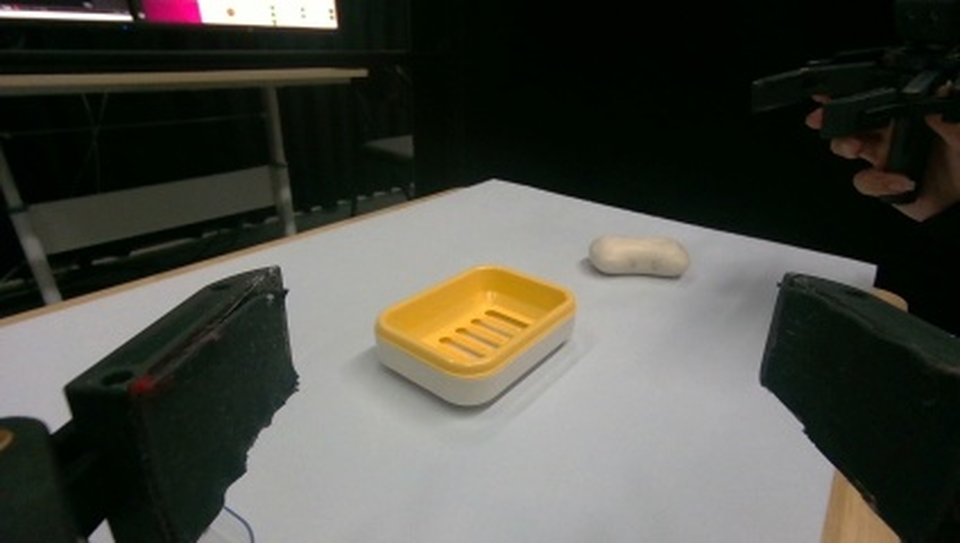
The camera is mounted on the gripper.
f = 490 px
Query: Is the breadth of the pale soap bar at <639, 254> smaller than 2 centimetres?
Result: No.
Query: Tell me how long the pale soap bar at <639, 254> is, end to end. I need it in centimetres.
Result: Around 9.4 centimetres.
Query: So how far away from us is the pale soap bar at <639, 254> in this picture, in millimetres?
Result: Around 467 millimetres.
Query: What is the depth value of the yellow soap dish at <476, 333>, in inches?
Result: Around 14.1 inches.
